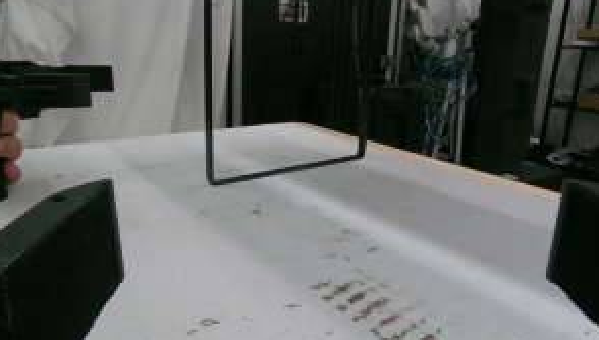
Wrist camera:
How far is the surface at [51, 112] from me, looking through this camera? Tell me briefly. I'd say 1.54 m.
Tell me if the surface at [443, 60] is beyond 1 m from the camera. Yes.
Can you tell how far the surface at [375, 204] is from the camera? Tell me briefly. Around 0.38 m.
